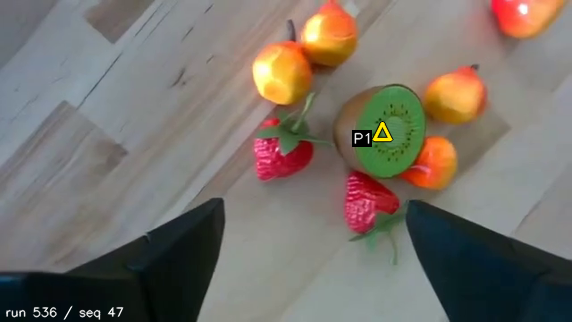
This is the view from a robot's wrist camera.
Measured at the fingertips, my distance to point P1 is 6.1 centimeters.
